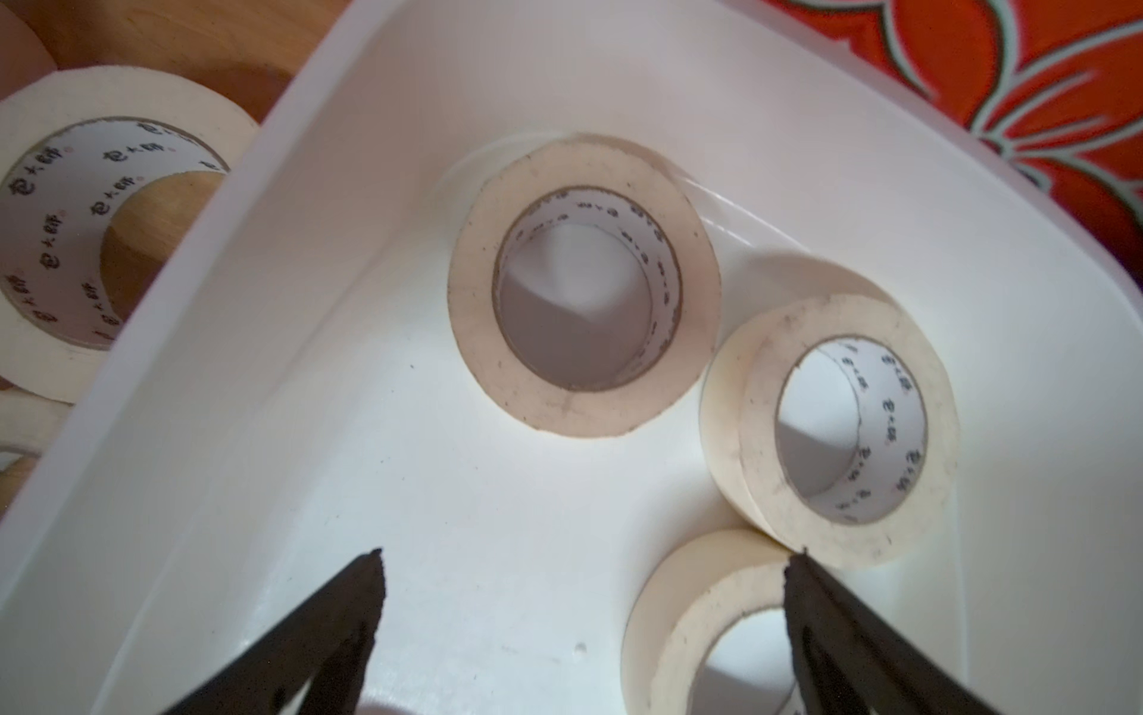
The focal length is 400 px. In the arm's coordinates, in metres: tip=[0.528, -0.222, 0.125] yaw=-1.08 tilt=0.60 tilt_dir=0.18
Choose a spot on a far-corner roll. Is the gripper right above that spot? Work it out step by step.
Far-corner roll: pixel (584, 286)
Spot straight below the gripper: (535, 481)
Gap right in the picture ≈ 0.024 m
Gap up in the picture ≈ 0.089 m
Picture right, in the arm's axes = (cos(yaw), sin(yaw)) = (cos(-1.08), sin(-1.08)) = (0.471, -0.882)
Picture up, in the arm's axes = (-sin(yaw), cos(yaw)) = (0.882, 0.471)
Move = gap right * picture right + gap up * picture up = 0.024 * (0.471, -0.882) + 0.089 * (0.882, 0.471) = (0.090, 0.021) m
Goal = tip + move = (0.528, -0.222) + (0.090, 0.021) = (0.618, -0.201) m
Length of the move = sqrt(0.090^2 + 0.021^2) = 0.092 m
Lined up (within 0.02 m)? 0.092 >= 0.02, so no
